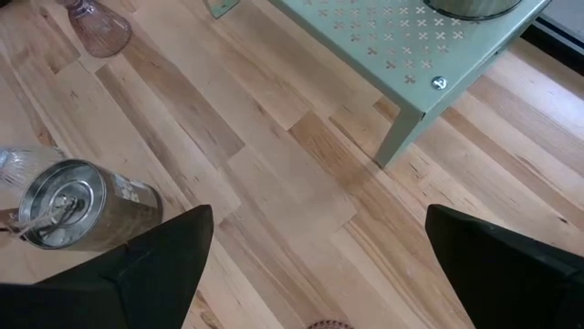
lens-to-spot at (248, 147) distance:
0.338 m
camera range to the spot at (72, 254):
0.322 m
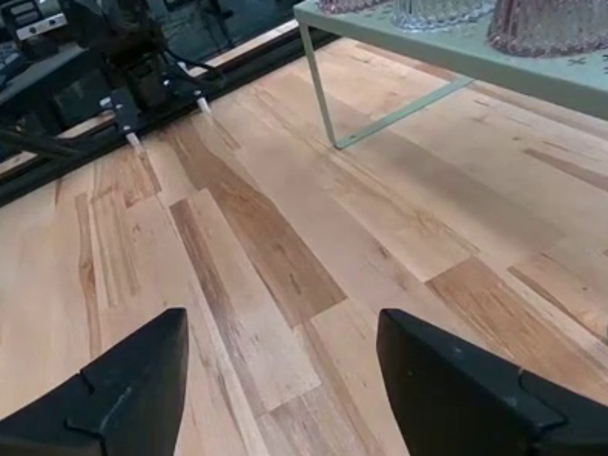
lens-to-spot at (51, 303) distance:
0.433 m
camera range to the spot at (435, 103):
0.508 m
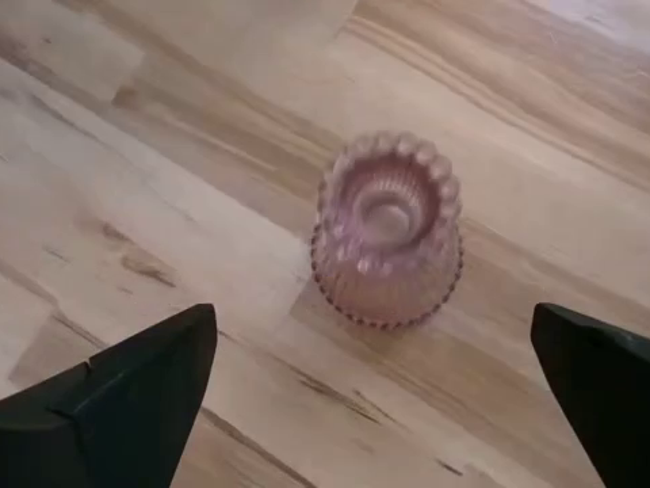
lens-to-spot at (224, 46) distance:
0.237 m
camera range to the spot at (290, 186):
0.218 m
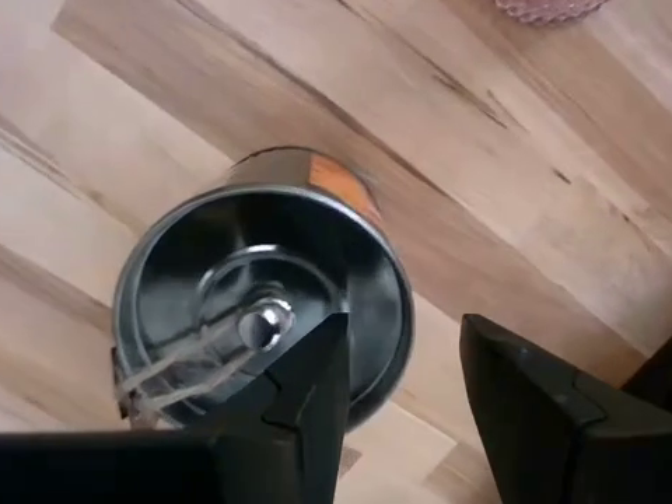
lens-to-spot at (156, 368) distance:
0.115 m
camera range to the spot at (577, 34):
0.181 m
